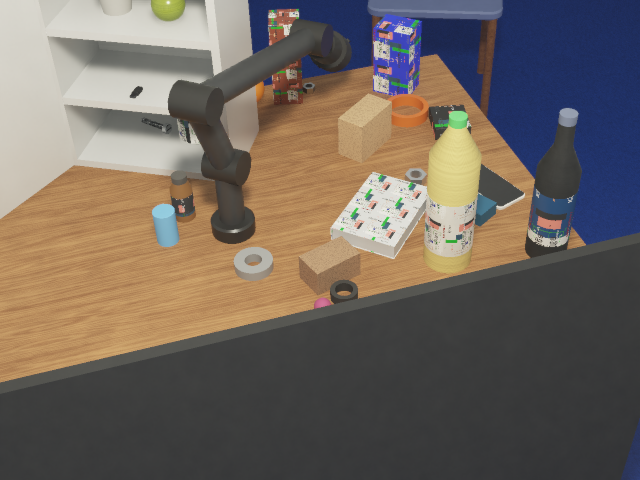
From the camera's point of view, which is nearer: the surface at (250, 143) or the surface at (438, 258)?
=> surface at (438, 258)
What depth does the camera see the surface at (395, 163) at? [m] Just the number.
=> 1.96
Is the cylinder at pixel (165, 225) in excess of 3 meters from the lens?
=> No.
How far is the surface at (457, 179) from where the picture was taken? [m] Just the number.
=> 1.57
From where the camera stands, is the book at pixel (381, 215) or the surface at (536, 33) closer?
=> book at pixel (381, 215)
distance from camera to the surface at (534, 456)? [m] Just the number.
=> 1.70
